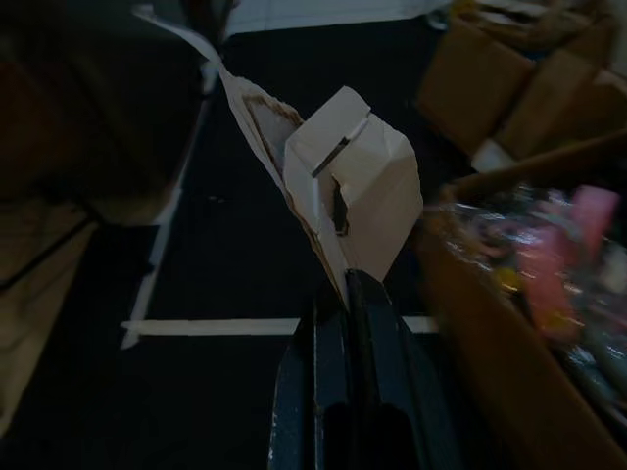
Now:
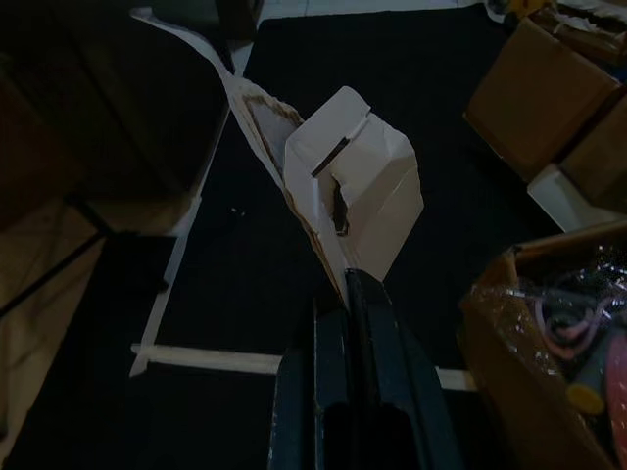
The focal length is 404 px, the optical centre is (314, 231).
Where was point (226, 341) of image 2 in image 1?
[212, 311]
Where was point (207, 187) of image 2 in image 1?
[187, 180]
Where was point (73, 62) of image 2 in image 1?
[61, 61]
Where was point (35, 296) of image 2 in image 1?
[23, 287]
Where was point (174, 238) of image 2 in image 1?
[157, 226]
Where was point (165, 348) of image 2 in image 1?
[154, 322]
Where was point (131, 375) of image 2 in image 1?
[123, 348]
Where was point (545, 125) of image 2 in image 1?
[480, 105]
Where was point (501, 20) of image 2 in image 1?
[442, 27]
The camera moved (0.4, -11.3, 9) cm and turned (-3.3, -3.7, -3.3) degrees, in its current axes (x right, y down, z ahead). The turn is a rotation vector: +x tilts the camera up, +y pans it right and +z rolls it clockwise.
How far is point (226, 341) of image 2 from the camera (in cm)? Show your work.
In image 1: (212, 311)
Lens distortion: small
With the camera's turn undone = (212, 311) rotated by (3.3, 3.7, 3.3) degrees = (236, 281)
Disparity in y = 281 - 341 = -60 px
Pixels from centre = 281 - 231 = 50 px
Depth = (focal length × move down - pixels from centre × move ahead) / disparity = (404 × (-11.3) - 50 × 9) / (-60) = (-4565.2 - 450) / (-60) = -5015.2 / (-60) = 83.6 cm
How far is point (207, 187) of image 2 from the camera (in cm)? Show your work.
In image 1: (187, 180)
Lens distortion: small
With the camera's turn undone = (187, 180) rotated by (3.3, 3.7, 3.3) degrees = (218, 151)
Disparity in y = 151 - 187 = -36 px
Pixels from centre = 151 - 231 = -80 px
Depth = (focal length × move down - pixels from centre × move ahead) / disparity = (404 × (-11.3) - (-80) × 9) / (-36) = (-4565.2 - (-720)) / (-36) = -3845.2 / (-36) = 106.8 cm
